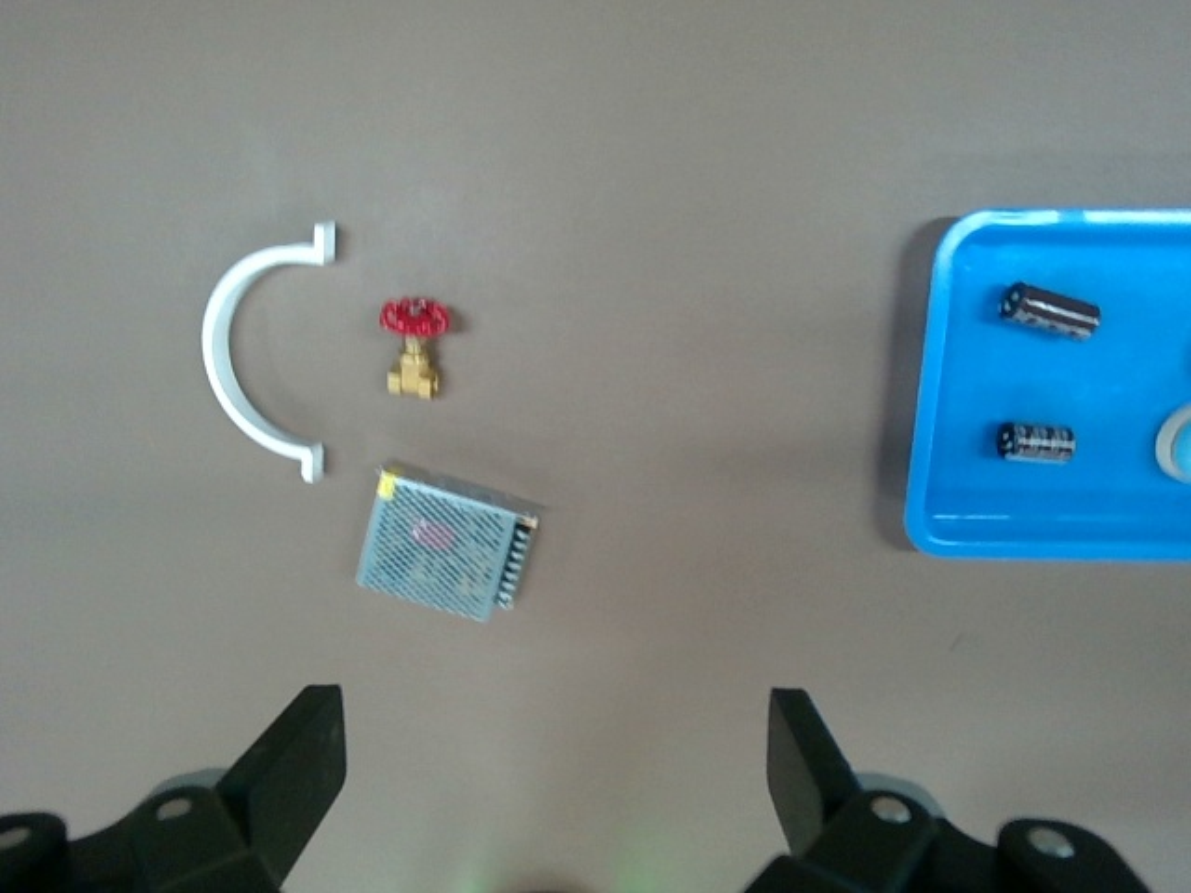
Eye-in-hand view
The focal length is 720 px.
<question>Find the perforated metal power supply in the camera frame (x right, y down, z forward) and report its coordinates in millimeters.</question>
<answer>[-122, 69, 579]</answer>
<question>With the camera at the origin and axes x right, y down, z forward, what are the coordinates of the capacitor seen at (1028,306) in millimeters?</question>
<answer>[311, -108, 521]</answer>
